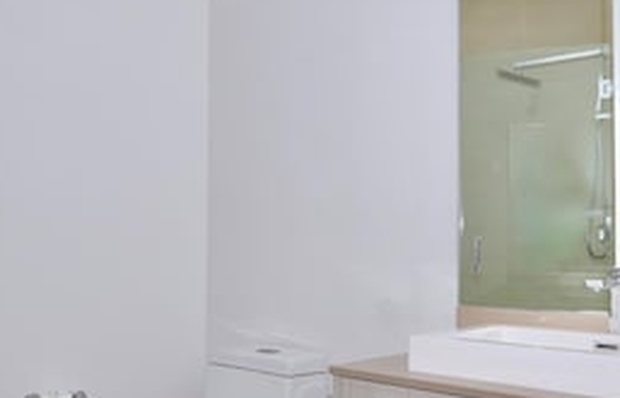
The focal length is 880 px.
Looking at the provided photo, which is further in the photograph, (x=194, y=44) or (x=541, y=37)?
(x=194, y=44)

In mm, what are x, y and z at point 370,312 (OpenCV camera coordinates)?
(166, 320, 2530)

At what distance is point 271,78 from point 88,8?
693 millimetres

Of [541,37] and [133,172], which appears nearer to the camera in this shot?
[541,37]

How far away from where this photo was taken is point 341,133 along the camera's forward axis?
263 centimetres

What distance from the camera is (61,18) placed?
294 cm

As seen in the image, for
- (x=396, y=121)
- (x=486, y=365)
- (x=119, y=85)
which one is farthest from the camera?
(x=119, y=85)

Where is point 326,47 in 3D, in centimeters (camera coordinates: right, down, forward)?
(5, -46, 270)

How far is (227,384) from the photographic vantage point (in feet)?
8.60

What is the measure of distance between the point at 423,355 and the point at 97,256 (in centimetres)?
149

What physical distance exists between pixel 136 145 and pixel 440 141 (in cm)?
118

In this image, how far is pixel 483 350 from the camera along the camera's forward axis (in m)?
1.74

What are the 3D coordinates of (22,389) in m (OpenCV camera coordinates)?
(-0.94, 0.62, 2.83)

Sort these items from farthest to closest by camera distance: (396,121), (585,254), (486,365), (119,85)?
1. (119,85)
2. (396,121)
3. (585,254)
4. (486,365)

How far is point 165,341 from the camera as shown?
3.10 meters

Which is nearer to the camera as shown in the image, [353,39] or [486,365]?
[486,365]

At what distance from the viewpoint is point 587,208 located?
6.81ft

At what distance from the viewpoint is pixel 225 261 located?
3089 millimetres

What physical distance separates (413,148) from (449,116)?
142 mm

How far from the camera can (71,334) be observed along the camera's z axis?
2.92 metres

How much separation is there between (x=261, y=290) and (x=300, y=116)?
0.59 meters

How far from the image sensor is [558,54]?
7.02 feet

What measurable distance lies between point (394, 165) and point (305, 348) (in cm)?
66
